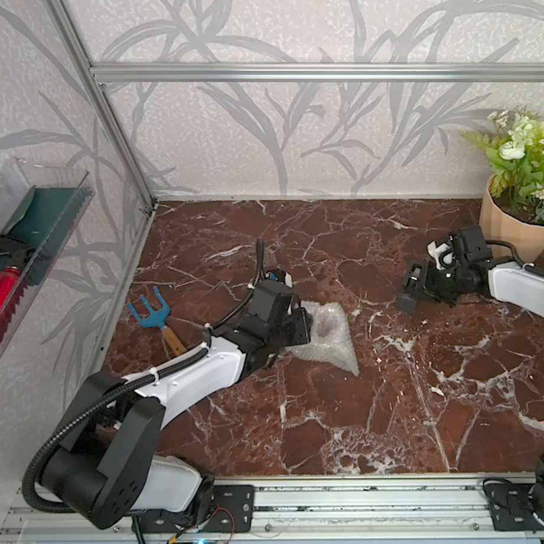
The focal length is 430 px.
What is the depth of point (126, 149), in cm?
110.0
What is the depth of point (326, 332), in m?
0.898
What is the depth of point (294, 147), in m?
1.144
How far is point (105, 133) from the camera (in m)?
1.056
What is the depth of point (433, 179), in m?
1.232
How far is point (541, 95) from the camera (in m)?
1.036
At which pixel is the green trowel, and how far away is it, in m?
(39, 233), 0.727 m
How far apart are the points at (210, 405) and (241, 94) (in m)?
0.691
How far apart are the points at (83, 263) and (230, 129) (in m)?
0.462
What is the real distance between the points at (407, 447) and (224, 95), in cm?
85.7
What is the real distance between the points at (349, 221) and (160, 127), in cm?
53.8
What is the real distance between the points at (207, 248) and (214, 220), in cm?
10.1
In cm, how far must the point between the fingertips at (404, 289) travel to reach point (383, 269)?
11.0
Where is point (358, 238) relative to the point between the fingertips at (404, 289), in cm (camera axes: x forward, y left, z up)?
16.0, 9.7, 11.3
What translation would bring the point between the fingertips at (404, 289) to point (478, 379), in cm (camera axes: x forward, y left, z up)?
-8.0, -14.1, -17.8
